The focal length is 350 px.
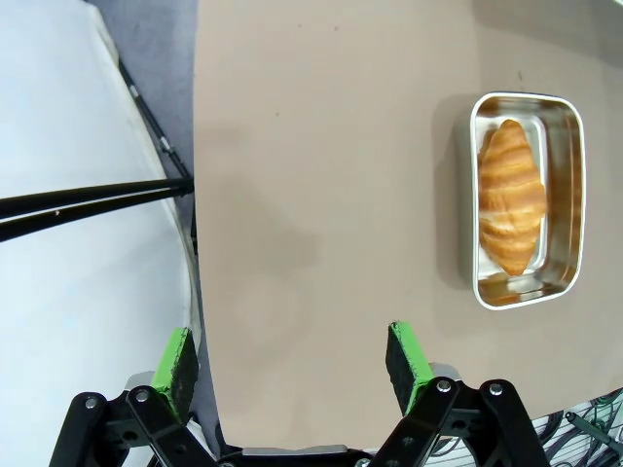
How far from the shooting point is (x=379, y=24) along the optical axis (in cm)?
27.9

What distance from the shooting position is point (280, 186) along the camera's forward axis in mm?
310

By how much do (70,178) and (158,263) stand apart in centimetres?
34.6

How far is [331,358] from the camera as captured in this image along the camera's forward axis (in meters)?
0.342

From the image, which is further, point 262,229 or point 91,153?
point 91,153

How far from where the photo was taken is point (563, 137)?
0.877ft

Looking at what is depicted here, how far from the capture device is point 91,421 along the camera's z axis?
7.7 cm

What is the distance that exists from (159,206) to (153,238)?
0.124 m

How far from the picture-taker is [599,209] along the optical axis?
1.015 feet

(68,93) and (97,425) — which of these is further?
(68,93)

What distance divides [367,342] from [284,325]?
84 millimetres

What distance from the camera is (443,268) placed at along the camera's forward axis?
324mm

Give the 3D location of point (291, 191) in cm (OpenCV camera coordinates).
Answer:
(-1.1, -4.4, 31.1)

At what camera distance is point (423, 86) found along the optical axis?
11.43 inches

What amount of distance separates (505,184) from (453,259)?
90 mm

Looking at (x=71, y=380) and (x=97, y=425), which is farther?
(x=71, y=380)

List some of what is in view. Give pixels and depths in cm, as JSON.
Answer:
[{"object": "table", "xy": [321, 146], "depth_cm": 30.3}]

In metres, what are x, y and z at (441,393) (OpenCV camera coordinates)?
(0.040, 0.044, 0.090)
